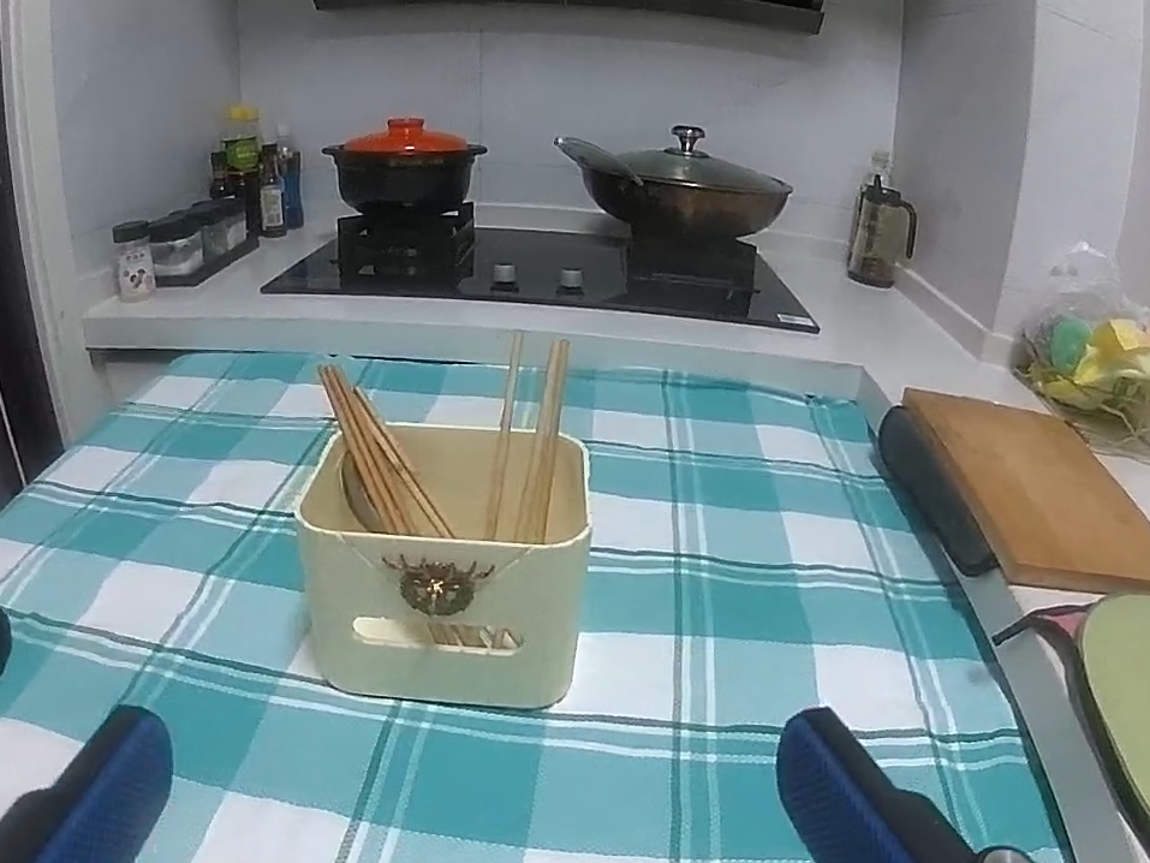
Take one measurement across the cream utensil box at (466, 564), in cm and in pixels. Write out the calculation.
Actual span: about 15.4 cm
Edge pixels: (300, 549), (586, 575)
Apparent span = sqrt((586 - 300)^2 + (575 - 549)^2) = 287 px
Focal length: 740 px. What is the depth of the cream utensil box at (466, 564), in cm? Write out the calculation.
Distance = focal length * actual span / apparent span = 740 * 15.4 / 287 = 39.7 cm
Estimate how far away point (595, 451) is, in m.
0.698
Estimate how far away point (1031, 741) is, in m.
0.372
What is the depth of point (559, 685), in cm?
43.2
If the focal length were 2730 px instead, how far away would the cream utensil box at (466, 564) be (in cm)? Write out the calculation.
Distance = focal length * actual span / apparent span = 2730 * 15.4 / 287 = 146.5 cm
